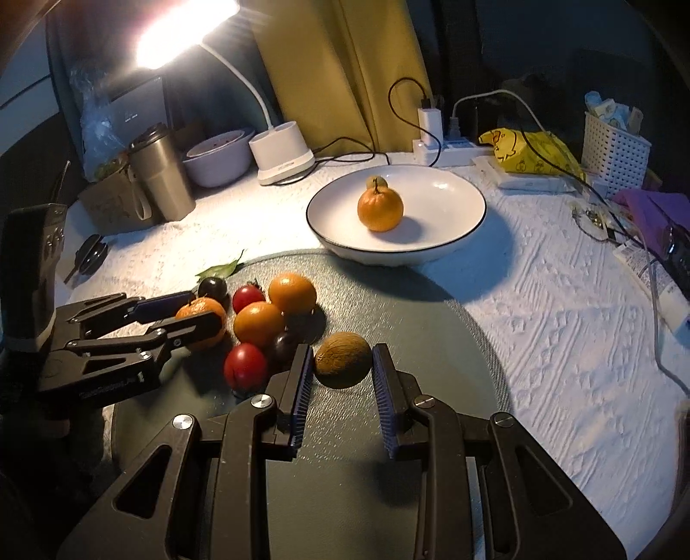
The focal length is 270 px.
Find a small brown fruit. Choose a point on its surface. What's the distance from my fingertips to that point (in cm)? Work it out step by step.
Where the fingertips would meet: pixel (344, 355), depth ≈ 12.9 cm
Small brown fruit: pixel (343, 360), depth ≈ 10.9 cm
Forward = object depth − fingertip depth = 10.9 − 12.9 = -2.0 cm
Right of the fingertips ≈ -0.1 cm
Down from the fingertips ≈ -0.3 cm
Total distance = √(forward² + right² + down²) = √((-2.0)² + (-0.1)² + (-0.3)²) = 2.0 cm
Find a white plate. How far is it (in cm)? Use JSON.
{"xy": [449, 194], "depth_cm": 26.3}
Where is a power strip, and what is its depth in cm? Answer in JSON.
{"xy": [449, 147], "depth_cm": 33.7}
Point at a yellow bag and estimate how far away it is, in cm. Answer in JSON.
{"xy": [531, 153], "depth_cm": 23.6}
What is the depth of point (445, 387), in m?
0.140
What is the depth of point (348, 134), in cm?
41.8
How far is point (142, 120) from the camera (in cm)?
36.6
